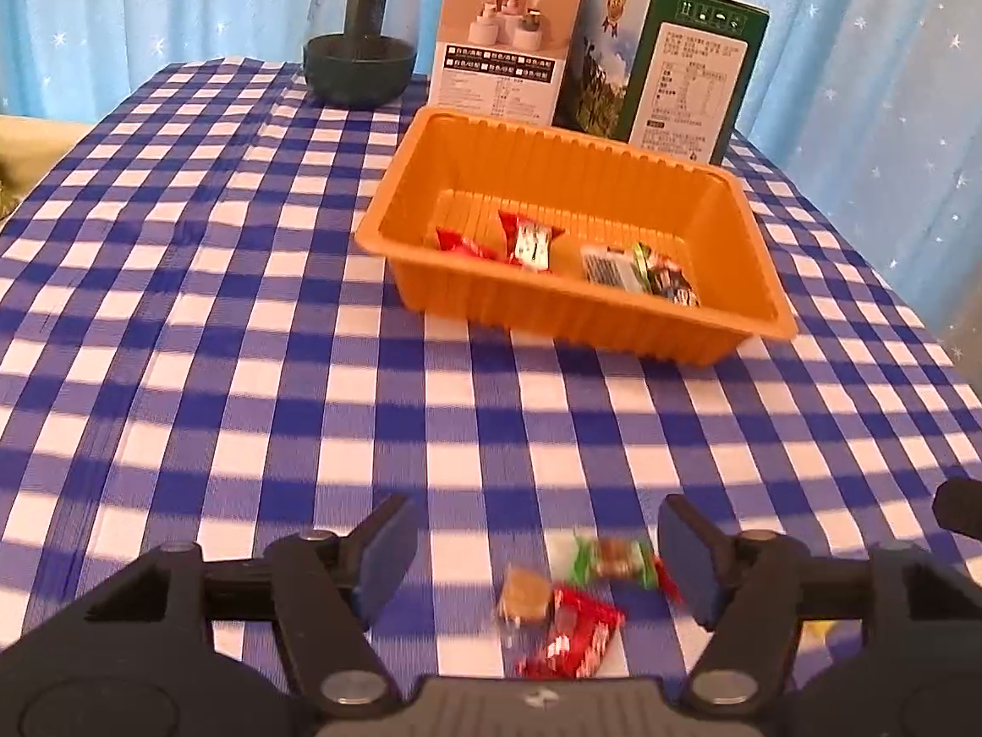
width of the brown cookie (m) ... 0.02
further back: the green box at (676, 63) or the red packet ... green box
farther one between the green candy and the dark round jar ... dark round jar
distance the green box at (676, 63) to the white box at (511, 30) (m) ... 0.17
lens-to-orange tray distance (m) ... 0.39
depth of the white box at (511, 30) (m) ... 0.56
